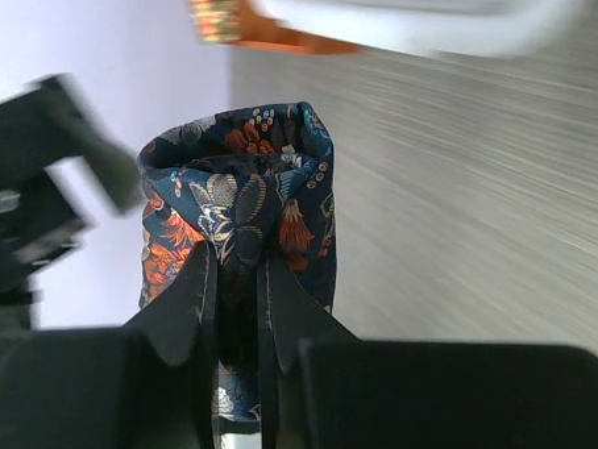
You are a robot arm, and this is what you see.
Work out how far point (484, 265) is from the camera's viewpoint. Measure in inches. Digits only.
Answer: 13.7
Work out how far point (224, 82) is from the camera's viewpoint. Measure in inches. Digits only.
Answer: 29.1
Work out how far point (106, 170) is from the camera's viewpoint. Measure in inches. Digits only.
Answer: 11.0
Work out how far point (377, 253) is from the camera's viewpoint. Measure in inches. Digits only.
Answer: 18.0
Work out how far point (210, 300) is from the camera's viewpoint. Measure in inches. Digits only.
Answer: 3.8
Work out how far point (228, 166) is from the camera's viewpoint. Measure in inches. Digits only.
Answer: 5.9
Is point (511, 208) at less than 6 in from the camera?
Answer: No
If you stretched a string from point (210, 300) straight to point (511, 208), how long would it be, in inches? Digits only.
Answer: 10.4
